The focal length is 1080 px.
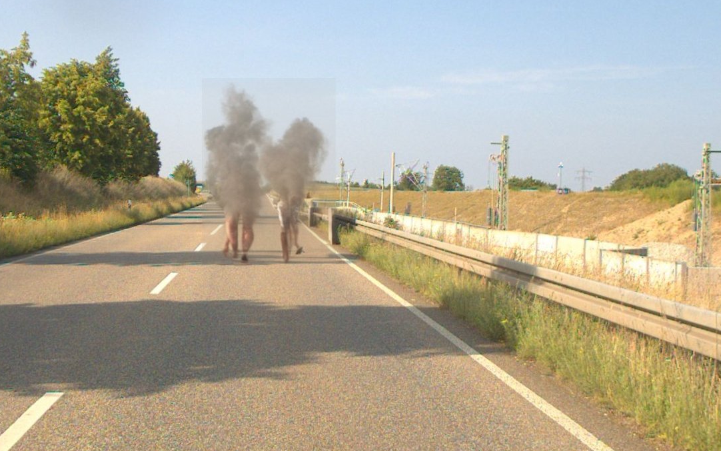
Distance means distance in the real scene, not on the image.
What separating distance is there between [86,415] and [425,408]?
7.95ft

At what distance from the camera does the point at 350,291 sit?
17.2m

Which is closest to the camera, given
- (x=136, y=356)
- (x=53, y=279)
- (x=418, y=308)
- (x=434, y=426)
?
(x=434, y=426)

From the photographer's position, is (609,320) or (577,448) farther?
(609,320)

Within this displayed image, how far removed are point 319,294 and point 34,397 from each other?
8.93 meters

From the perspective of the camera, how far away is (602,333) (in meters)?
10.0

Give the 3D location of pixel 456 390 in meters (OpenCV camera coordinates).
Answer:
(0.76, 1.24, 8.65)

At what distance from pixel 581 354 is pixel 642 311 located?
657mm

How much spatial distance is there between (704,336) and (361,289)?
33.5 feet

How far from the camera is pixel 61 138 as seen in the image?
59464 mm

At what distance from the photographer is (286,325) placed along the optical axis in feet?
41.2

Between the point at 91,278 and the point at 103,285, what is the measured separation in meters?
1.45

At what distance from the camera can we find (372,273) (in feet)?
69.9

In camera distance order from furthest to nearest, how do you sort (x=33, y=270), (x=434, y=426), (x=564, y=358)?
(x=33, y=270) → (x=564, y=358) → (x=434, y=426)

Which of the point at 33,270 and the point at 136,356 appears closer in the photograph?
the point at 136,356

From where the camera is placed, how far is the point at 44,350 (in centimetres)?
1015

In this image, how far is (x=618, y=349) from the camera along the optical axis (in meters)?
8.66

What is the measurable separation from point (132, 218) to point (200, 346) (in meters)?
39.3

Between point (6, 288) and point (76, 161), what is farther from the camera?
point (76, 161)

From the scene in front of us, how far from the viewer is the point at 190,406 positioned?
7.74 metres

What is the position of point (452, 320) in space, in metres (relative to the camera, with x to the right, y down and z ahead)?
(1.13, 1.12, 13.51)

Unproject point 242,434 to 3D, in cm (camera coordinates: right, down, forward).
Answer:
(-74, 124, 674)

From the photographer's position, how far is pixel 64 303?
14417 millimetres
